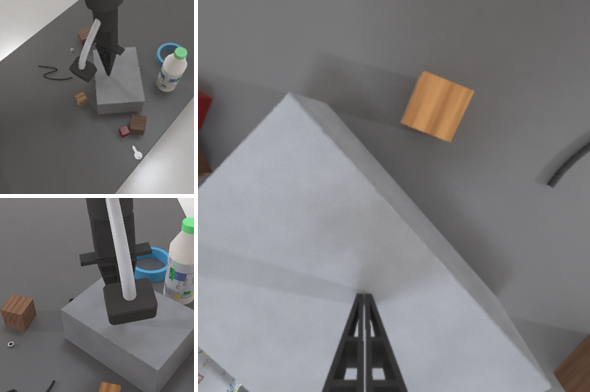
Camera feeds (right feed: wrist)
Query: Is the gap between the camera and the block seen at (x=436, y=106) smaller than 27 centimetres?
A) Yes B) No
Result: A
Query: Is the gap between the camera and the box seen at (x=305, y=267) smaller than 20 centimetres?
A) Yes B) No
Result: A
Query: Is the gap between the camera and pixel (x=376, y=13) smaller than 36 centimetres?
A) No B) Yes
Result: B
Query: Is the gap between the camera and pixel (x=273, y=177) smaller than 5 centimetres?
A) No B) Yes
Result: A
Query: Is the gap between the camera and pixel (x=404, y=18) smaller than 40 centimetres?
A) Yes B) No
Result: A
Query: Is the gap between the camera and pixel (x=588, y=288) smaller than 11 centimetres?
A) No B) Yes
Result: A
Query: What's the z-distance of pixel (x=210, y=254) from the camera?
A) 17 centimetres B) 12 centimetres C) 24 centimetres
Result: B
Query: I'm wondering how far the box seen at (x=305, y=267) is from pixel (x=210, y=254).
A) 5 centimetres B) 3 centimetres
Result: A
